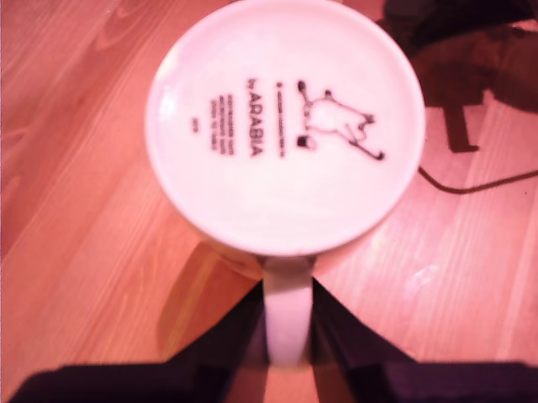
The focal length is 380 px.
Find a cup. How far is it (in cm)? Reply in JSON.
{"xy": [284, 111], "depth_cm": 9.9}
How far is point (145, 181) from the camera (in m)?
0.288
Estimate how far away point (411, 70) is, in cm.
10.0
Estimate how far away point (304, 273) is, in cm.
10.7
